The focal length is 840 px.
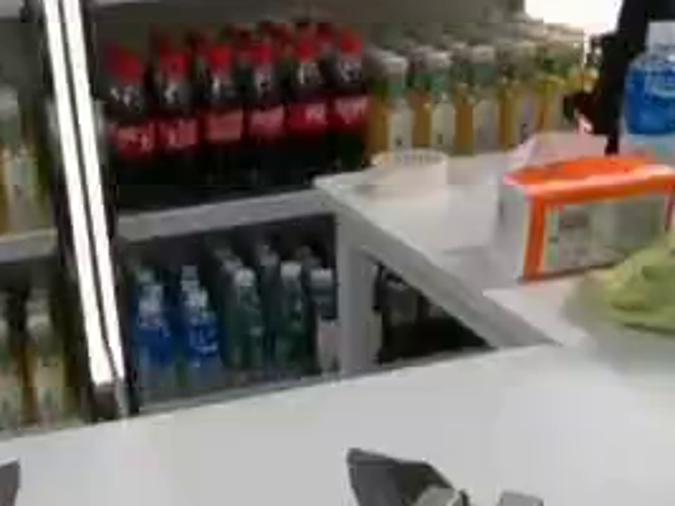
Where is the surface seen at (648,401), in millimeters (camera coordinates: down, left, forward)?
(102, -207, 619)

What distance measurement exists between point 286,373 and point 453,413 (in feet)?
2.846

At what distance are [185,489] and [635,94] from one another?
0.690 m

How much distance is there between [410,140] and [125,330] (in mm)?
560

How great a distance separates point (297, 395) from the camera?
0.617m

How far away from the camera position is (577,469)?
0.535 meters

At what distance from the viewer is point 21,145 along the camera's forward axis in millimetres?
1204

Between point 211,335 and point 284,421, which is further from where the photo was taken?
point 211,335

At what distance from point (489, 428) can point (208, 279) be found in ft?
3.082

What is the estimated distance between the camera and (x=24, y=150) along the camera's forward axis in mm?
1206

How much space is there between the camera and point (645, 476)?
531mm

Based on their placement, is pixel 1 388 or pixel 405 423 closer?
pixel 405 423

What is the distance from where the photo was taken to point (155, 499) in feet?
1.615

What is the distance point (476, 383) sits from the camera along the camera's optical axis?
63.9cm

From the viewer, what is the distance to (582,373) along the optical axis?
655 millimetres

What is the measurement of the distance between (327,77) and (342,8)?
34.5 centimetres

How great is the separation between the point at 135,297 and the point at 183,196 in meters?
0.193

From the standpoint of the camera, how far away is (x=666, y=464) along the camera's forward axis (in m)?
0.544

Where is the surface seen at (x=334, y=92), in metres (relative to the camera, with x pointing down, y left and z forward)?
(-0.253, 0.012, 1.370)

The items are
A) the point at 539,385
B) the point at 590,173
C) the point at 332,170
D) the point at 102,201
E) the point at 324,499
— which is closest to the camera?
the point at 324,499

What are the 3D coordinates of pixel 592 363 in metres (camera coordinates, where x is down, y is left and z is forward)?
(0.084, -0.186, 0.673)

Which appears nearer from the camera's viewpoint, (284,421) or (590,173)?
(284,421)

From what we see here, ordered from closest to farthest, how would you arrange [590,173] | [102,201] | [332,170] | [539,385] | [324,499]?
[324,499] < [539,385] < [590,173] < [102,201] < [332,170]
